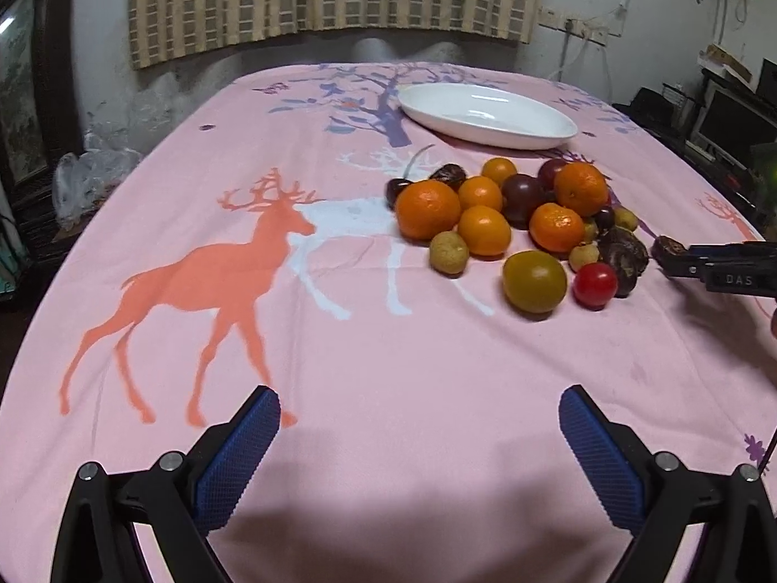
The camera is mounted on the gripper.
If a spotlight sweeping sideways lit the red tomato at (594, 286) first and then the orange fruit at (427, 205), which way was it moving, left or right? Left.
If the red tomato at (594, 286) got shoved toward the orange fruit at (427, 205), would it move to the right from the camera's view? No.
